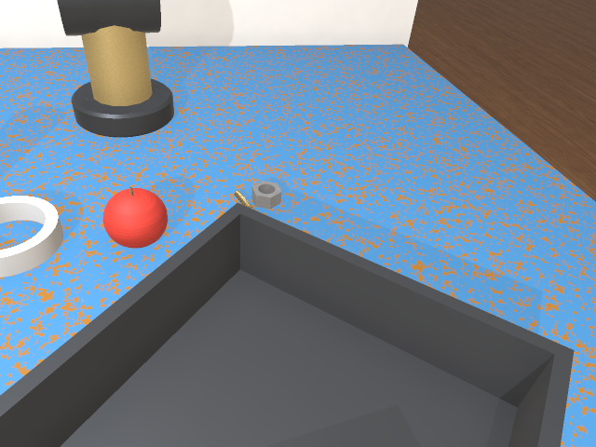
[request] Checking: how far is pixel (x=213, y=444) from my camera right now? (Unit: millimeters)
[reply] approx. 344 millimetres
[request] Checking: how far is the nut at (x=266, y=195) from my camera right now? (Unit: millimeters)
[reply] approx. 563 millimetres
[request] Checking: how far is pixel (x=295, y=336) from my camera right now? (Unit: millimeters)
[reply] approx. 424 millimetres
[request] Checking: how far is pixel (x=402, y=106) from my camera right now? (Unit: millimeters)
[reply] approx. 828 millimetres
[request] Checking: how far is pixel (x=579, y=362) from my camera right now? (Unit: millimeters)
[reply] approx. 432 millimetres
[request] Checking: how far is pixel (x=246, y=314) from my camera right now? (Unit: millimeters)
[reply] approx. 439 millimetres
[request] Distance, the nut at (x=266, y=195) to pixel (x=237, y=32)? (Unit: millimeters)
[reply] approx. 553 millimetres
